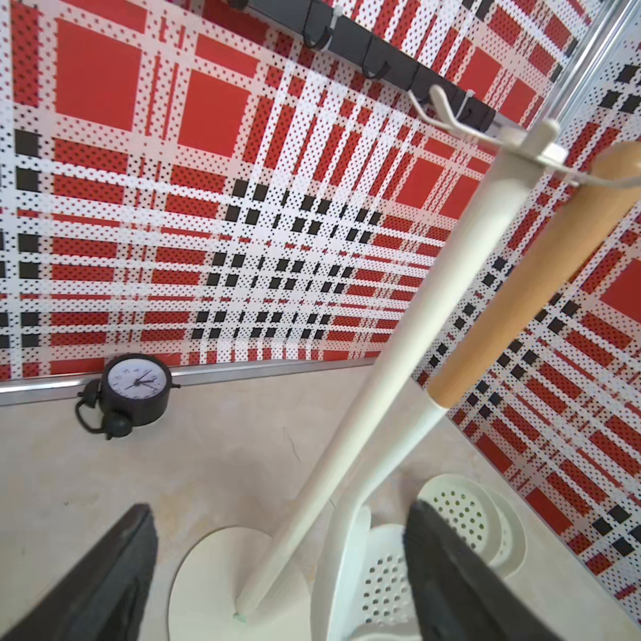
- Quick sanity check: is the wooden handle closer than 30 cm to the end effector tips? (yes/no)
- yes
